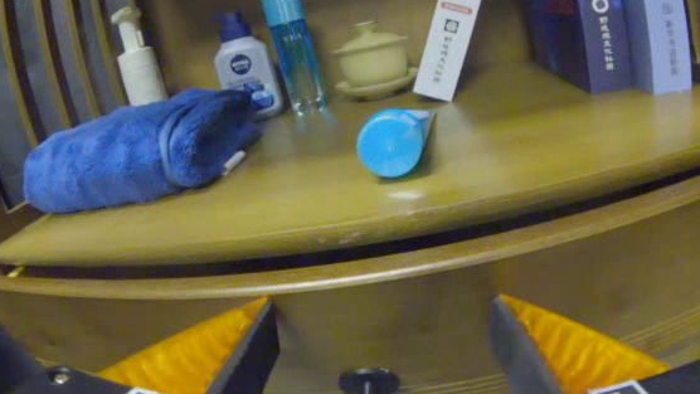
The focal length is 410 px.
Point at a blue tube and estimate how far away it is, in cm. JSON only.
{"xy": [394, 141], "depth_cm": 18.7}
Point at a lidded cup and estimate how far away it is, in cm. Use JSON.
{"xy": [374, 57], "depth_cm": 38.2}
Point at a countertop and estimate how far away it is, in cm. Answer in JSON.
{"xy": [555, 152], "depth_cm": 18.7}
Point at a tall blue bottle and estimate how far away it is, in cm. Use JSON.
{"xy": [297, 53], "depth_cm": 40.1}
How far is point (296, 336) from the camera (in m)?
0.139
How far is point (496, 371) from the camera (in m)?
0.141
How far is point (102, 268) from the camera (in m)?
0.180
